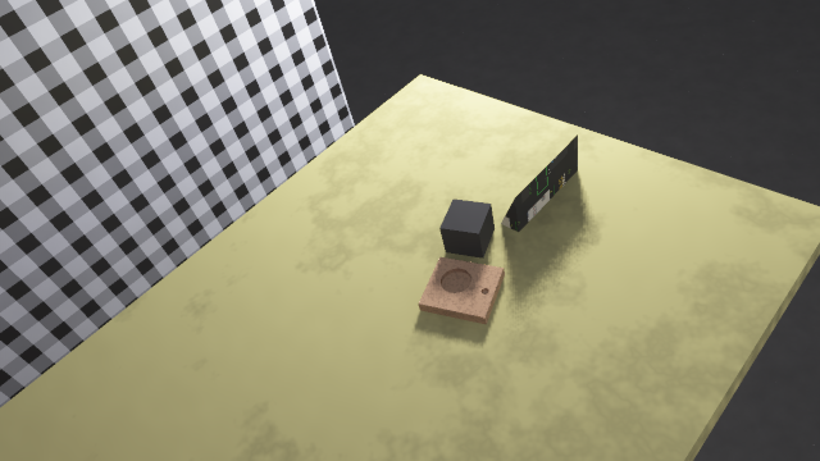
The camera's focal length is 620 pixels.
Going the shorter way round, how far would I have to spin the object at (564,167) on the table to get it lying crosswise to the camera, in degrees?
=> 47
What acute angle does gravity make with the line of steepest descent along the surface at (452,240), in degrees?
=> 0
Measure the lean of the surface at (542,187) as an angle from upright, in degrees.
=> 0
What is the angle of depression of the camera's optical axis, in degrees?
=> 45
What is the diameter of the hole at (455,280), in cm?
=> 3.0
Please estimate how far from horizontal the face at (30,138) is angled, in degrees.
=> 90
